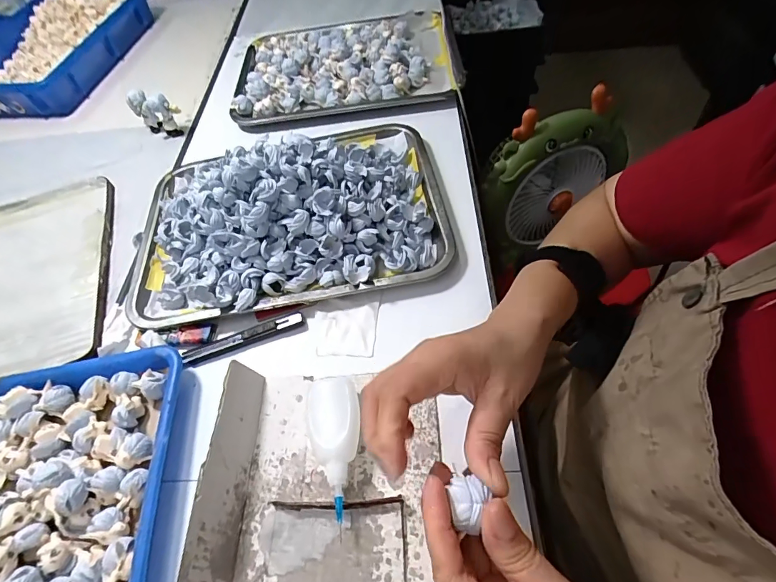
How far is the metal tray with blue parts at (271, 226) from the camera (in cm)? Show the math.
Edge pixels: (125, 301), (454, 239)
Physical size ≈ 37.5 cm
Apparent size = √((454 - 125)² + (301 - 239)²) = 335 px
Focal length ≈ 410 px
Depth = focal length · physical size / apparent size = 410 · 37.5 / 335 = 45.9 cm
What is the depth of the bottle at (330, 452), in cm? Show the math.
Edge pixels: (340, 376), (340, 527)
Physical size ≈ 12.1 cm
Apparent size = 527 - 376 = 151 px
Depth = focal length · physical size / apparent size = 410 · 12.1 / 151 = 32.9 cm
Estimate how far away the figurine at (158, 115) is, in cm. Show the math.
Edge pixels: (135, 89), (181, 135)
Physical size ≈ 9.7 cm
Apparent size = √((181 - 135)² + (135 - 89)²) = 65 px
Depth = focal length · physical size / apparent size = 410 · 9.7 / 65 = 61.2 cm
